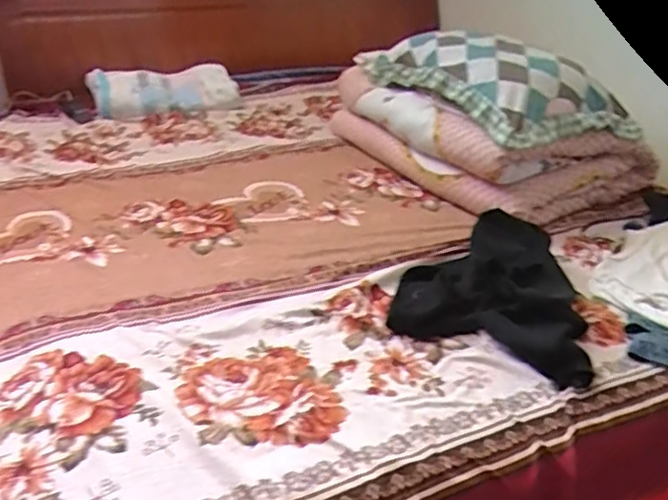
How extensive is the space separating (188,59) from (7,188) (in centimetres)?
125.3

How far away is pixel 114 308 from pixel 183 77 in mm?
1526

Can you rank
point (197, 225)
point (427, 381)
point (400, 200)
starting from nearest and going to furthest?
point (427, 381)
point (197, 225)
point (400, 200)

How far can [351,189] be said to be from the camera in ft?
5.511

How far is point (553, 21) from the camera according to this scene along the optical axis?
171.2 centimetres

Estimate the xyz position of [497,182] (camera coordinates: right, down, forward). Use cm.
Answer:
(39.3, -16.2, 147.5)

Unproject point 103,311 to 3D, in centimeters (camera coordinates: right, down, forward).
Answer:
(-43.6, 11.6, 116.1)

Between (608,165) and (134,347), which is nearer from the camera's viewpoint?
(134,347)

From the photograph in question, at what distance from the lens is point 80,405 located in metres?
0.954

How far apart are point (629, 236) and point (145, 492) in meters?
1.177

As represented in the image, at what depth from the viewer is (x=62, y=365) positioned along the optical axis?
1021 millimetres

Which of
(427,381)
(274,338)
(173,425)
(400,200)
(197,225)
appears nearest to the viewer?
(173,425)

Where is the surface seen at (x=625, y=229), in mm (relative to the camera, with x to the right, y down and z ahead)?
(692, -49, 1456)

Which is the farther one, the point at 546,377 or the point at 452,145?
the point at 452,145

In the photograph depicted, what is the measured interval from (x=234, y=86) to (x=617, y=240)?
5.247ft

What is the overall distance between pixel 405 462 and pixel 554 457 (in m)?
0.224

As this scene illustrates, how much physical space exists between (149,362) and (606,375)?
767 millimetres

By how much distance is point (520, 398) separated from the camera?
990 millimetres

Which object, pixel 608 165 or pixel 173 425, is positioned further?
pixel 608 165

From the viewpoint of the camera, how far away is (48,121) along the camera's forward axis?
2.224 metres

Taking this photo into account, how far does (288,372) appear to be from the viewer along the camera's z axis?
1048 millimetres

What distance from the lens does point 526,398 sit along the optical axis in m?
0.991

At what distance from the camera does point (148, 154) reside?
1948mm
